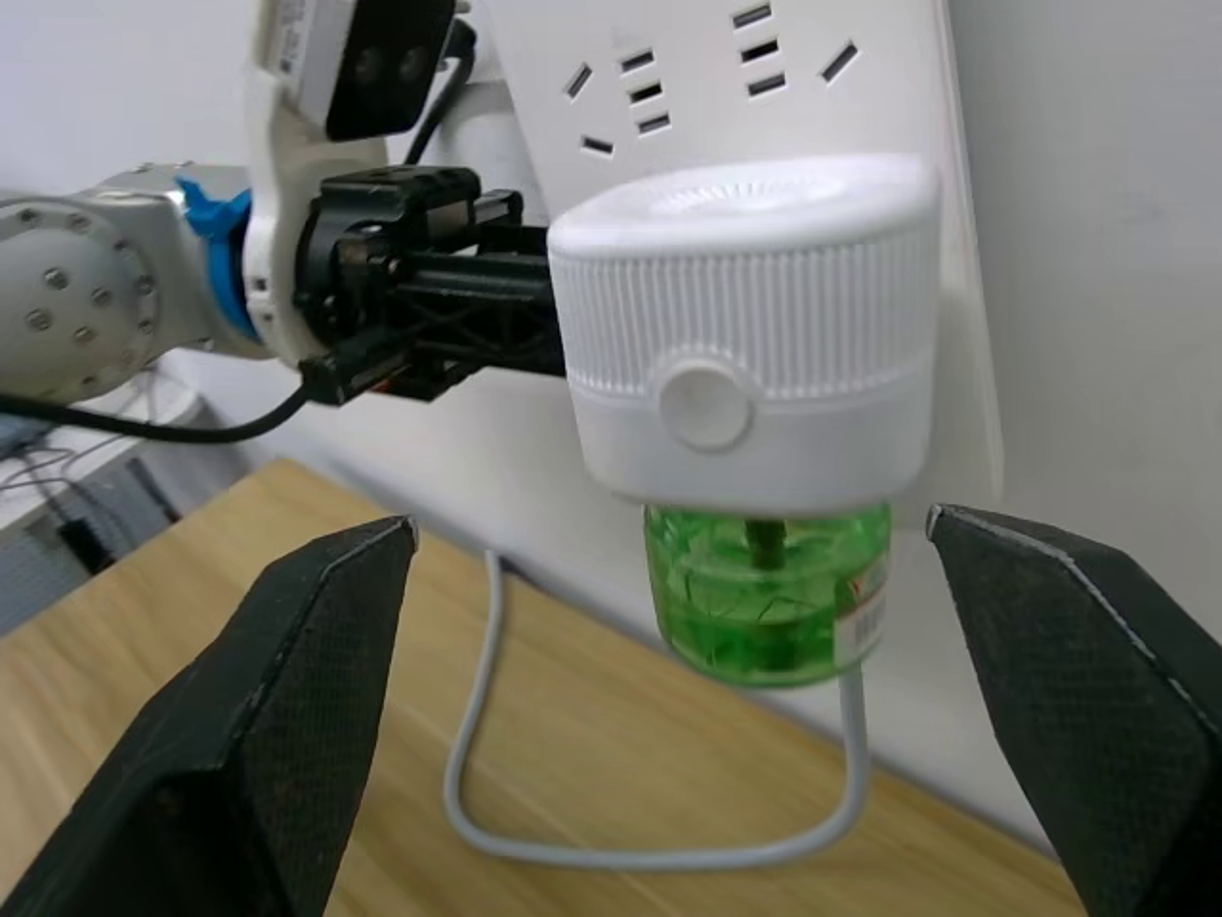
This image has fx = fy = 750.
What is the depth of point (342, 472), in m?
0.626
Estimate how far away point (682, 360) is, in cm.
10.2
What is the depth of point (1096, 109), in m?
0.155
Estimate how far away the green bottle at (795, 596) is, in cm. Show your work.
Physical size ≈ 4.5 cm
Endpoints: (654, 599), (883, 595)
Apparent size = √((883 − 654)² + (599 − 595)²) = 229 px
Depth = focal length × physical size ÷ apparent size = 750 × 4.5 ÷ 229 = 14.7 cm
